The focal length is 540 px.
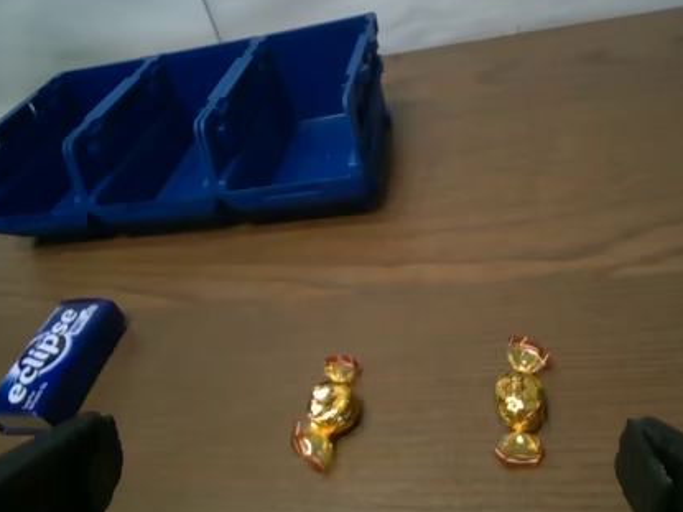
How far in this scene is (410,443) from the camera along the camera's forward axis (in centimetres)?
23.3

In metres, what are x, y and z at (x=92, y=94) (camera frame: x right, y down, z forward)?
(-0.226, -0.148, 0.504)

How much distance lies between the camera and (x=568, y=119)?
39.1 centimetres

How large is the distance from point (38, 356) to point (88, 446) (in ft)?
0.812

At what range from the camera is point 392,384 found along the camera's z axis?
259mm

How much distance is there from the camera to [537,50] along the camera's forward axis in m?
0.491

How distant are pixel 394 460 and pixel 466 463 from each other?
31mm

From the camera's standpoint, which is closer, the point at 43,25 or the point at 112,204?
the point at 112,204

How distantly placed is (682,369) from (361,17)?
0.329 m

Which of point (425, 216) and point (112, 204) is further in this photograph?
point (112, 204)

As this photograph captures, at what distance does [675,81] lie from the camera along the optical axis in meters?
0.395

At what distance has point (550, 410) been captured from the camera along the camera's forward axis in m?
0.227

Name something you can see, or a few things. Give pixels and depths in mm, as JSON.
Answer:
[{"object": "tray", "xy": [180, 125], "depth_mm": 487}, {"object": "blue box", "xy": [51, 363], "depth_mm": 295}]

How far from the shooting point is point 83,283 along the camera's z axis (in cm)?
38.7

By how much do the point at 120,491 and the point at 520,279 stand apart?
0.223 metres

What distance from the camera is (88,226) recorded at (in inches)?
15.68

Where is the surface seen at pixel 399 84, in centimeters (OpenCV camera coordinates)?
(5.5, -16.2, 50.8)

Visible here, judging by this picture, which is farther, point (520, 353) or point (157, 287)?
point (157, 287)
